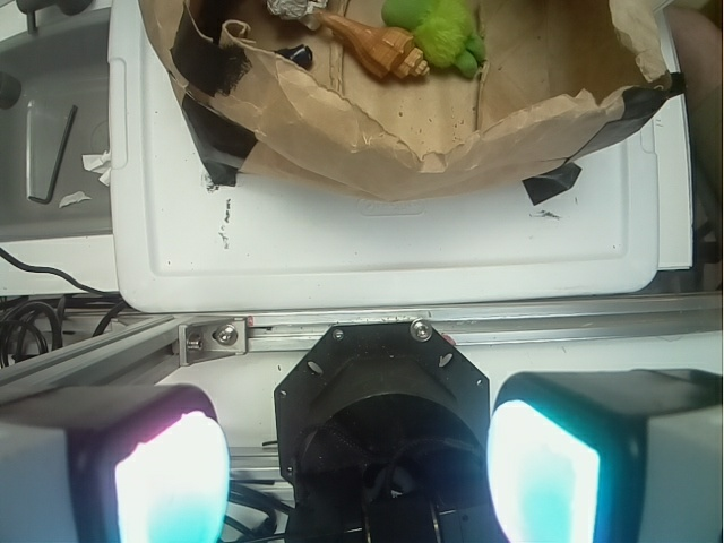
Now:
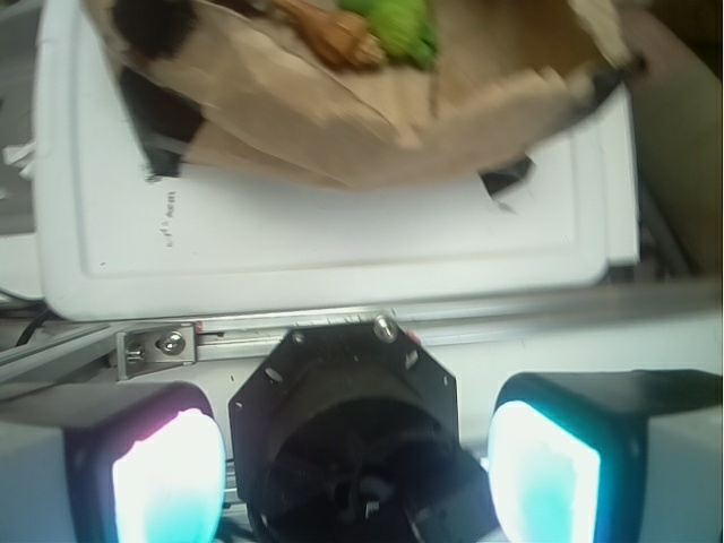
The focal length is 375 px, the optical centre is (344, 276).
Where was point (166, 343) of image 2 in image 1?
[221, 335]
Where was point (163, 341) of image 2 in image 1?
[218, 332]
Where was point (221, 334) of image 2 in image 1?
[269, 328]
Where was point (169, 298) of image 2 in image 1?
[226, 294]
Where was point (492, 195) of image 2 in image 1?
[536, 202]
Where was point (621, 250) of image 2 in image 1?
[673, 257]
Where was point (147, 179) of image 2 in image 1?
[208, 187]
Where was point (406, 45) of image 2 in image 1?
[451, 57]
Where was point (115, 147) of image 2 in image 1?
[181, 158]
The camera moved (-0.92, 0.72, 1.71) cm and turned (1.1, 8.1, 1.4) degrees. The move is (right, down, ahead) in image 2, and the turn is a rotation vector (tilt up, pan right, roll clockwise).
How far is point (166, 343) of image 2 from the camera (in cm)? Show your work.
In image 1: (221, 335)
Lens distortion: small
With the camera's turn undone = (221, 335) rotated by (-1.1, -8.1, -1.4) degrees = (160, 350)
Shift in y = 350 - 343 = 7 px, too small to triangulate
Estimated depth ≈ 26.1 cm
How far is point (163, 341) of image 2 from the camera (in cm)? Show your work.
In image 1: (218, 332)
Lens distortion: small
With the camera's turn undone = (218, 332) rotated by (-1.1, -8.1, -1.4) degrees = (157, 347)
Shift in x = 157 - 163 = -6 px, too small to triangulate
Estimated depth ≈ 26.0 cm
